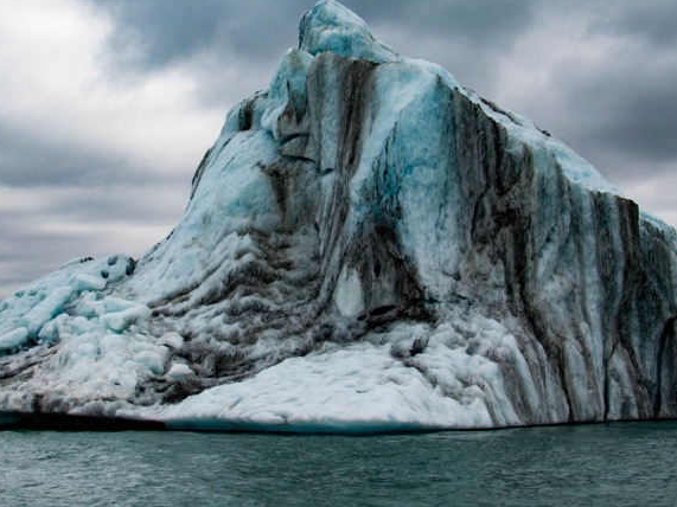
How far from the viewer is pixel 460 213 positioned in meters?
29.2

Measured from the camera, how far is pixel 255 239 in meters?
31.6

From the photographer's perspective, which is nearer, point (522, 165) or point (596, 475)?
point (596, 475)

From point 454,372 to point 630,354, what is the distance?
29.9 ft

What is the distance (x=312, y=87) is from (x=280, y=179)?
3.49m

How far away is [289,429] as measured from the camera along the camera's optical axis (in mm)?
23231

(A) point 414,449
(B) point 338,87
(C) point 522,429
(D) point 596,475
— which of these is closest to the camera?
(D) point 596,475

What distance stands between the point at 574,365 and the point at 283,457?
513 inches

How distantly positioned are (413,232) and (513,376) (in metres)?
5.12

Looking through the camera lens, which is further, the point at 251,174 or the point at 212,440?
the point at 251,174

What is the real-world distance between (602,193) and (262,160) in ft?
39.1

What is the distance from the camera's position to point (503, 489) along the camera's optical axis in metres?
14.0

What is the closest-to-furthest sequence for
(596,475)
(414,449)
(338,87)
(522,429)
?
(596,475) < (414,449) < (522,429) < (338,87)

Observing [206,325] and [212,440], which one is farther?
[206,325]

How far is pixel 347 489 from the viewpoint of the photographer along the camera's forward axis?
14.1 meters

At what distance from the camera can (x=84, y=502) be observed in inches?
533

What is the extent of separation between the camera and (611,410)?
2964 cm

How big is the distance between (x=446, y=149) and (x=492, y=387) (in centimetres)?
790

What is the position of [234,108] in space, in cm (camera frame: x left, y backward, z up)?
(436, -3905, 607)

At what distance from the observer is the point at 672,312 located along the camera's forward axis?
32.1m

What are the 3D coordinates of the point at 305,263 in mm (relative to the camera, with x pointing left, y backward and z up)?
(1110, -31568, -323)

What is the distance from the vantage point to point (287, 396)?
76.5 ft

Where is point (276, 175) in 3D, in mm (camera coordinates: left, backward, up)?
(2195, -33458, 2772)
